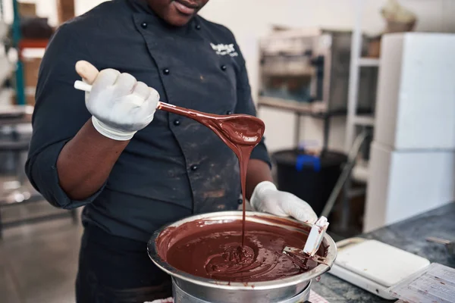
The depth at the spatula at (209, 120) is 1.1 meters.
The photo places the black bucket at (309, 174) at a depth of 2.6 meters.
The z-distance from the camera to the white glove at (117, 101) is 1.0 meters.
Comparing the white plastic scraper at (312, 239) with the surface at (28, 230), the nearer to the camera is the white plastic scraper at (312, 239).
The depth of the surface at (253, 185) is 1.4 meters.
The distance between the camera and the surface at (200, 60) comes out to 1.3 meters.
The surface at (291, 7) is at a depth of 3.7 meters.
